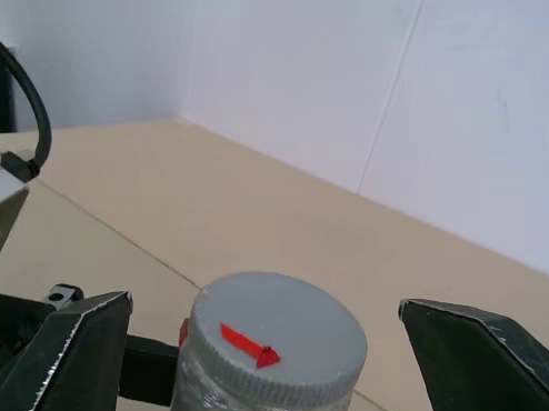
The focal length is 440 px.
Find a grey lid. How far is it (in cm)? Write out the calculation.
Position in the image: (322, 344)
Edges: (191, 318), (363, 362)
Size in the image = √((363 - 191)² + (362 - 318)²) = 178 px
Actual size ≈ 5.0 cm
Depth = focal length · actual size / size in the image = 440 · 5.0 / 178 = 12.4 cm
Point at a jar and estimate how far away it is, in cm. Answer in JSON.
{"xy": [273, 356], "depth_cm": 11.7}
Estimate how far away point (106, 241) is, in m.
0.443
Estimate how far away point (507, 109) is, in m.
0.557
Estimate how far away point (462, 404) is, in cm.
7.8
